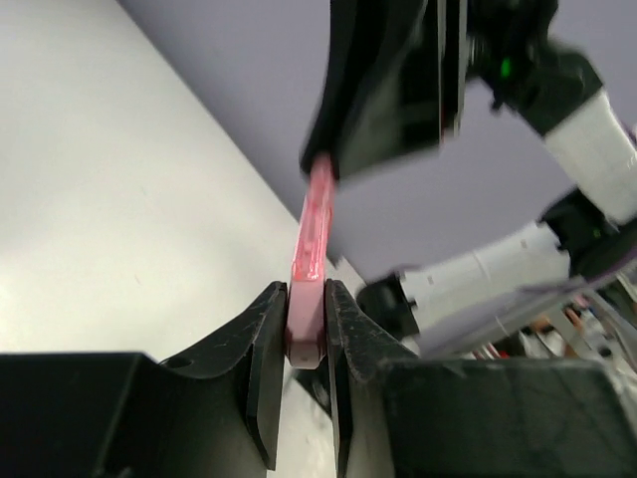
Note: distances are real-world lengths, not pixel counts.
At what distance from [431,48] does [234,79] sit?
645mm

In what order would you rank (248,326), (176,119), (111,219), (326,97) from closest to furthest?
(248,326) → (326,97) → (111,219) → (176,119)

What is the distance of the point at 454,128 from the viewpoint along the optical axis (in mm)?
223

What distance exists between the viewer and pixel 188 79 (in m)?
0.779

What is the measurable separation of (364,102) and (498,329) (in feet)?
2.386

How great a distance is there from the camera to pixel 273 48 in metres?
0.725

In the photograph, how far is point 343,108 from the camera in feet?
0.631

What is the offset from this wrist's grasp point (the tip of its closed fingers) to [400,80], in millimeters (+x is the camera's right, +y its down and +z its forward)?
(45, -98, 43)

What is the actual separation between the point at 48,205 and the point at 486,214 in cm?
68.5

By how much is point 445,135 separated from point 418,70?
40 millimetres

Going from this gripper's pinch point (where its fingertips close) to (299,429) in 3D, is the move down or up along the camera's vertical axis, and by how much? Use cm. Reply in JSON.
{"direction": "down", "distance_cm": 18.6}

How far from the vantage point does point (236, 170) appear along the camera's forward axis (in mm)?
655

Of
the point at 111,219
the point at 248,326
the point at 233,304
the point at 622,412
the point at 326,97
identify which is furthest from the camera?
the point at 233,304

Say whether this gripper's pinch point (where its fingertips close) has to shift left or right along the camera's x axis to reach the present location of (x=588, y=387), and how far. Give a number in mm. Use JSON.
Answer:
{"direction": "right", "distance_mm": 28}

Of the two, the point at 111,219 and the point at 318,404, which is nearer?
the point at 111,219

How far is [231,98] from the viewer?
30.47 inches

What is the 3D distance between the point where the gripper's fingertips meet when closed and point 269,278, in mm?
411

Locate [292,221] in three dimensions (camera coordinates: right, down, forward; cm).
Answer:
(-5.4, -4.2, 71.9)

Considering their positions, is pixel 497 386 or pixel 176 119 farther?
pixel 176 119

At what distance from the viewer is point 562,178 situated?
2.257 ft

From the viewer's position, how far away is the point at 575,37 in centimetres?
60.1

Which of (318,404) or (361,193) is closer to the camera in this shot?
(318,404)

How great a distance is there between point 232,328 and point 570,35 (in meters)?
0.739

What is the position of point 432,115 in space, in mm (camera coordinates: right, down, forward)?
(60, -70, 210)

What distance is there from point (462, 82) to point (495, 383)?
0.723ft

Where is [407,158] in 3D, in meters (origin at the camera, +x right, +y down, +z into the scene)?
(0.046, -0.046, 0.207)

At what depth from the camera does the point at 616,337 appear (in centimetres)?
77.9
